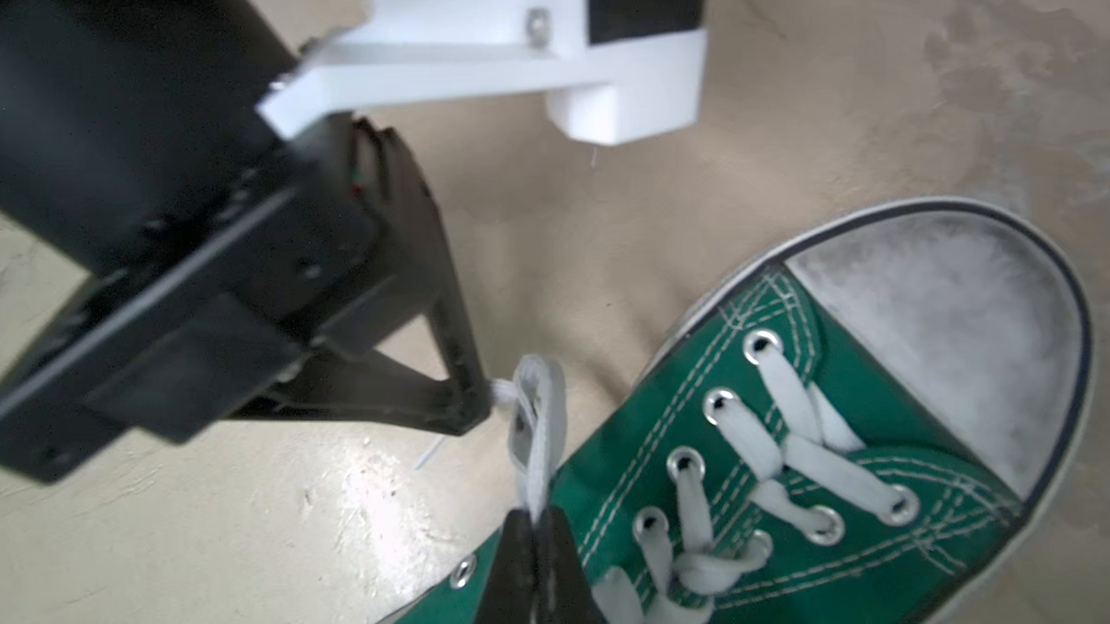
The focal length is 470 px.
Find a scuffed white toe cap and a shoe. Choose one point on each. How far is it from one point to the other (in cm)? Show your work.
Scuffed white toe cap: pixel (942, 282), depth ≈ 11.6 cm
Shoe: pixel (822, 469), depth ≈ 11.2 cm
Difference in the image plane ≈ 5.3 cm
Depth difference = 11.6 - 11.2 = 0.4 cm
Straight-line distance = √(difference in the image plane² + depth difference²) = √(5.3² + 0.4²) = 5.3 cm
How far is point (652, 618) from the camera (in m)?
0.104
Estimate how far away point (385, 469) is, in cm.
18.2
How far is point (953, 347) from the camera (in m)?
0.112
